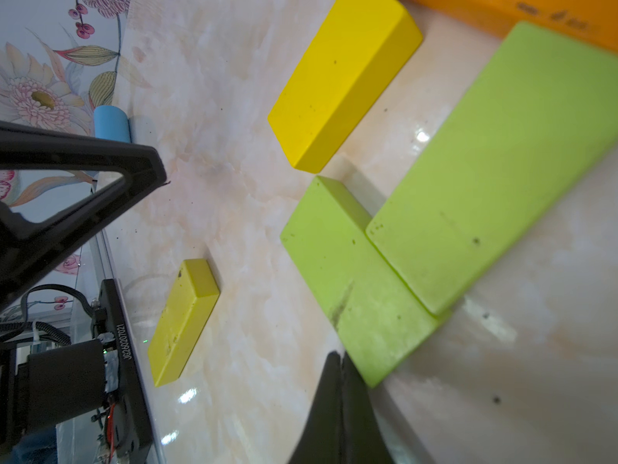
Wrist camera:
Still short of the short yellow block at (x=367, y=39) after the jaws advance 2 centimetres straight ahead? yes
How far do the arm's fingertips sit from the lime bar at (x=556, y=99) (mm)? roughly 96 millimetres
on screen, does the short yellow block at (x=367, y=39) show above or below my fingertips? above
